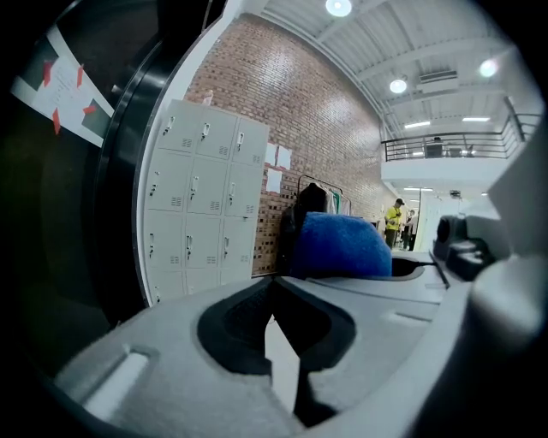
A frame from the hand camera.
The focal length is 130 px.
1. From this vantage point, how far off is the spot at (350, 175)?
The spot at (350, 175) appears at a camera distance of 259.5 centimetres.
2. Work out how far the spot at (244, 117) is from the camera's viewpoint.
The spot at (244, 117) is at a depth of 95.4 centimetres.
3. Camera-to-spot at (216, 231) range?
From where the picture was taken, the spot at (216, 231) is about 97.5 centimetres away.
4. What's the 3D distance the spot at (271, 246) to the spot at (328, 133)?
The spot at (271, 246) and the spot at (328, 133) are 228.7 centimetres apart.
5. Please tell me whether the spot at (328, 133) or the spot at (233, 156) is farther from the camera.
Ranking the spot at (328, 133) and the spot at (233, 156) by depth, the farther comes out as the spot at (328, 133).
